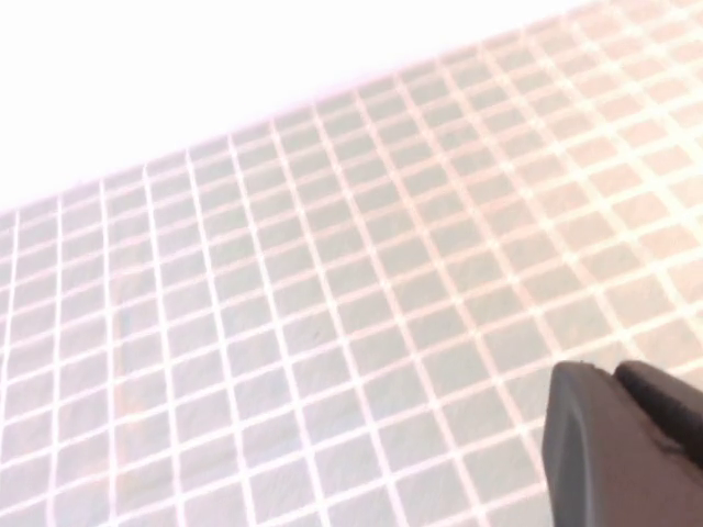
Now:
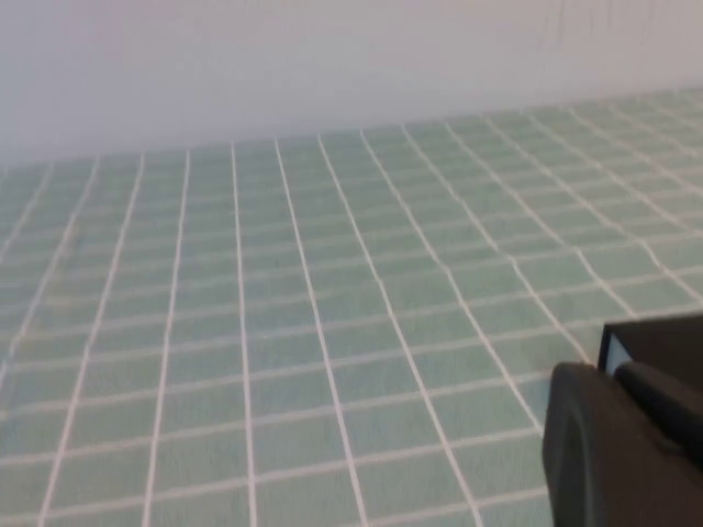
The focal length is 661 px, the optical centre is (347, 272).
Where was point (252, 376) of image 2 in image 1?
[327, 502]
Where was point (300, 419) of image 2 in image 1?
out of view
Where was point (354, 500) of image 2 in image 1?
out of view
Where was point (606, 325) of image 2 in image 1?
hidden
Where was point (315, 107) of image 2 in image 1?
[307, 85]
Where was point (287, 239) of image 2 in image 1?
[319, 299]
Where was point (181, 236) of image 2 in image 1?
[217, 304]
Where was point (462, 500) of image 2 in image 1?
out of view
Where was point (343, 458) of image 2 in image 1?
out of view
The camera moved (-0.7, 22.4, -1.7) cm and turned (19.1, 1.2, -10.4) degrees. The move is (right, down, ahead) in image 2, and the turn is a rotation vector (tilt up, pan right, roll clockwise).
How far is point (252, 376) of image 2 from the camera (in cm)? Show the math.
In image 1: (327, 502)
Lens distortion: small
Corrected for the turn = (327, 502) rotated by (-19.1, -1.2, 10.4) degrees = (235, 782)
Disparity in y = 782 - 376 = 406 px
Pixels from centre = 782 - 272 = 510 px
Depth = (focal length * move down - pixels from centre * move ahead) / disparity = (661 * 22.4 - 510 * (-1.7)) / 406 = (14806.4 - (-867)) / 406 = 15673.4 / 406 = 38.6 cm
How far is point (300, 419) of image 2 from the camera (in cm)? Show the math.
In image 1: out of view, so can't triangulate
Estimated depth ~ 35.3 cm
